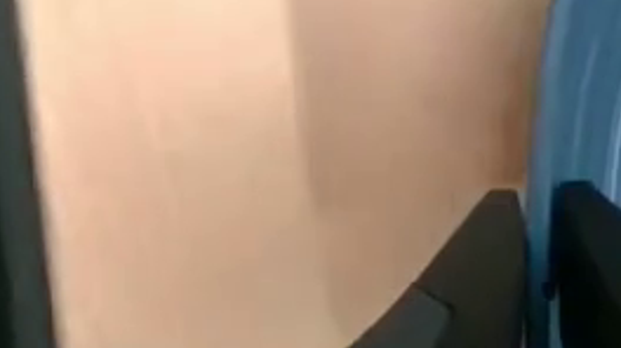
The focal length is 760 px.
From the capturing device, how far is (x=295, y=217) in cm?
13.3

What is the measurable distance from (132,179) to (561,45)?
0.075 m

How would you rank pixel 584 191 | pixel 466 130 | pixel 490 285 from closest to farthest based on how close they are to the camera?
pixel 490 285, pixel 584 191, pixel 466 130

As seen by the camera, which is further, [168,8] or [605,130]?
[168,8]

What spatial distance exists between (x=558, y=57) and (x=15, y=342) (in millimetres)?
102

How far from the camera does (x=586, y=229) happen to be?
86 mm

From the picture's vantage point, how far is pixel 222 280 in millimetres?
136

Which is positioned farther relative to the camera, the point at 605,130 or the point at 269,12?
the point at 269,12

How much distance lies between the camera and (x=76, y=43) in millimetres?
136

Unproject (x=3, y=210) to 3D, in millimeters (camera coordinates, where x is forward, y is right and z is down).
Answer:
(140, -50, 6)

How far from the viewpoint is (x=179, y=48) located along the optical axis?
0.438 feet

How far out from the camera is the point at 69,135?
138mm

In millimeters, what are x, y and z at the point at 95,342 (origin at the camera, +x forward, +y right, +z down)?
(140, -35, 28)

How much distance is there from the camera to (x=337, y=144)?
0.131 m

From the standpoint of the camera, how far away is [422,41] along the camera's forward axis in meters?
0.127

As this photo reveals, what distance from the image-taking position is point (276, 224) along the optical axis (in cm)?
13.4

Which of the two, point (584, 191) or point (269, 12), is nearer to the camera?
point (584, 191)

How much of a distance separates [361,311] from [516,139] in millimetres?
39

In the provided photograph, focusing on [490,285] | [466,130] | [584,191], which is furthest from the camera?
[466,130]

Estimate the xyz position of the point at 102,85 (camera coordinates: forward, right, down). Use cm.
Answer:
(13.6, -3.4, -1.5)
